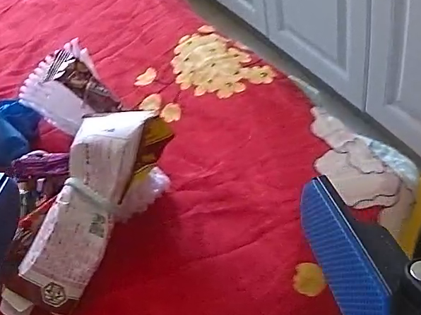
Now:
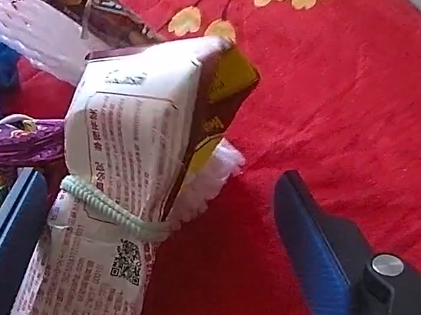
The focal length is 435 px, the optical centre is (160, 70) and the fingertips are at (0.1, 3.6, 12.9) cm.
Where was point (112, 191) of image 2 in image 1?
[93, 186]
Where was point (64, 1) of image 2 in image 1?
[73, 84]
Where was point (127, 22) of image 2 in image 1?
[109, 100]
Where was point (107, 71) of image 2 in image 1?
[94, 124]
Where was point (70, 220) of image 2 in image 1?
[70, 200]
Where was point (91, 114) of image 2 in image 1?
[86, 145]
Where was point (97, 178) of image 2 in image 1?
[85, 179]
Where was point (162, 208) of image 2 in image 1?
[119, 197]
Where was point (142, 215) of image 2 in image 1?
[108, 198]
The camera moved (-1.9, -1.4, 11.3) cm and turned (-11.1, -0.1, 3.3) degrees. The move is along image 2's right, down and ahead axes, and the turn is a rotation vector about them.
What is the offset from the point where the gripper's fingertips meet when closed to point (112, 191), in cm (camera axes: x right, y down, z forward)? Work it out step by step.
In image 1: (93, 186)
Lens distortion: small
Corrected for the turn = (93, 186) rotated by (11.1, 0.1, -3.3) degrees = (100, 103)
Disparity in y = 103 - 191 = -88 px
Pixels from centre = 103 - 70 = 33 px
Depth = (focal length * move down - pixels from centre * move ahead) / disparity = (435 * (-1.4) - 33 * 11.3) / (-88) = (-609 - 372.9) / (-88) = -981.9 / (-88) = 11.2 cm
Right of the camera = (x - centre x) * depth / focal length = (112 - 160) * 11.2 / 435 = -1.2 cm
Down from the camera = (y - centre y) * depth / focal length = (191 - 70) * 11.2 / 435 = 3.1 cm
Offset = (right, down, depth) - fingertips = (-1.2, 3.1, 11.2) - (0.1, 3.6, 12.9) = (-1.3, -0.5, -1.7) cm
If I closed now, would that point be between the fingertips? yes
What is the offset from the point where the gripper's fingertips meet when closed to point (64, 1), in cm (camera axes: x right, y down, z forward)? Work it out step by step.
In image 1: (73, 84)
Lens distortion: small
Corrected for the turn = (73, 84) rotated by (11.1, 0.1, -3.3) degrees = (71, 4)
Disparity in x = 71 - 64 = 7 px, too small to triangulate
Estimated depth ≈ 16.6 cm
Right of the camera ≈ -3.8 cm
Down from the camera ≈ -2.7 cm
Offset = (right, down, depth) - fingertips = (-3.8, -2.7, 16.6) - (0.1, 3.6, 12.9) = (-3.9, -6.3, 3.7) cm
If I closed now, would that point be between the fingertips? no
